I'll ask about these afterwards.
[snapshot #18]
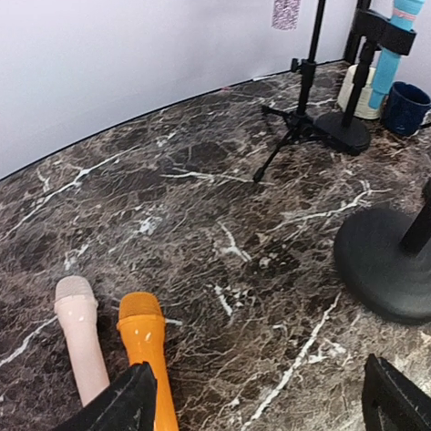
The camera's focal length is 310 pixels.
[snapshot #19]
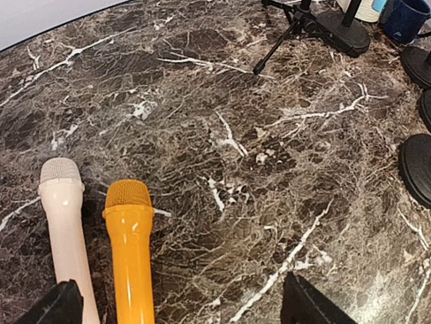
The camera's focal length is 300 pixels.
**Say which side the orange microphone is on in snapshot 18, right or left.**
left

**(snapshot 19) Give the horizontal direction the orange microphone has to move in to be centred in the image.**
right

